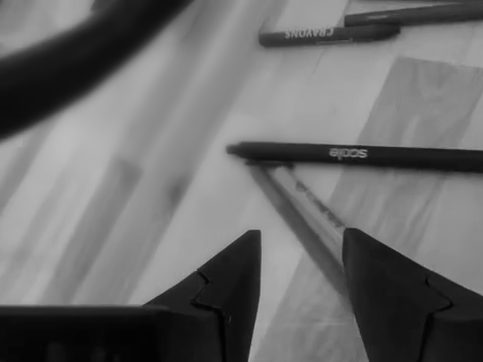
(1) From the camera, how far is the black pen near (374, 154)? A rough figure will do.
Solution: Somewhere near 16 centimeters.
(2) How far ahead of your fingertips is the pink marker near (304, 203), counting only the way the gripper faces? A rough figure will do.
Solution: About 6 centimeters.
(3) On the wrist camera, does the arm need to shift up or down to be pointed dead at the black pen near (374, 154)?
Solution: Should be up.
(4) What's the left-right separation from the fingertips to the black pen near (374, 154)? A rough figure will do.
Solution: It comes to 4 centimeters right.
